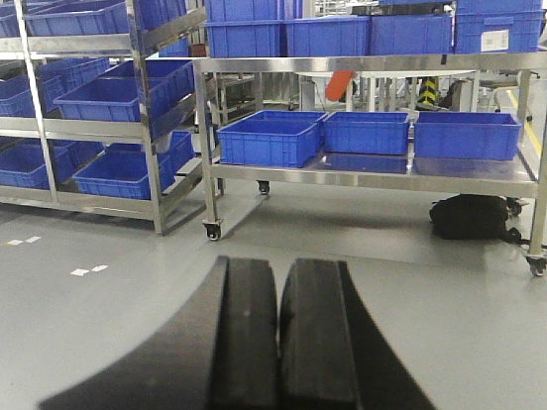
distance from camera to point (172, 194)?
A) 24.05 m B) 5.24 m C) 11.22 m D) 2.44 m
D
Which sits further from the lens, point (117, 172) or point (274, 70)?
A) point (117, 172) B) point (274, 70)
A
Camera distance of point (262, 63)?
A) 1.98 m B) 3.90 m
A
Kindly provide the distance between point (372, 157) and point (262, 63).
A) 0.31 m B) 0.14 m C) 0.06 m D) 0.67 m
D
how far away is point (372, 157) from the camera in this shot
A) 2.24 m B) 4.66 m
A
